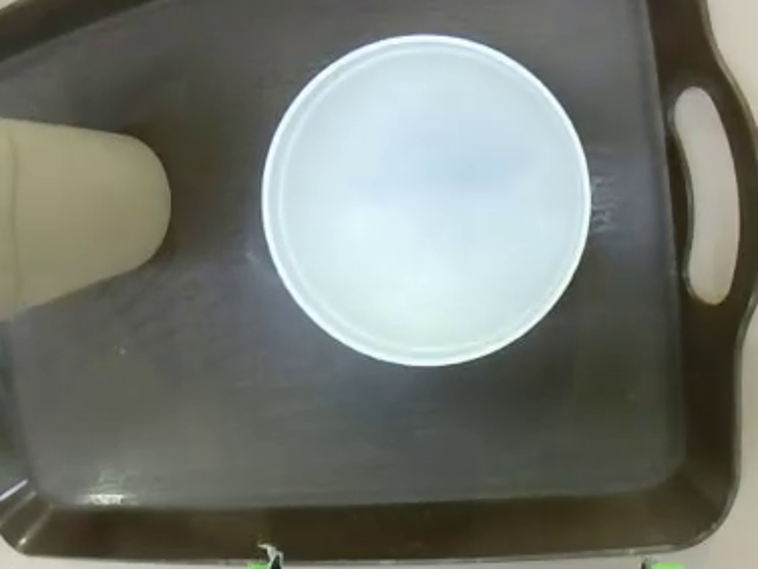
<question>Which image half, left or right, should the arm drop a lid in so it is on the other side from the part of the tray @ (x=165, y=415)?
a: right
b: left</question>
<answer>a</answer>
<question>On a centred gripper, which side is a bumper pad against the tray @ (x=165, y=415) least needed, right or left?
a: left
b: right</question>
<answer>b</answer>
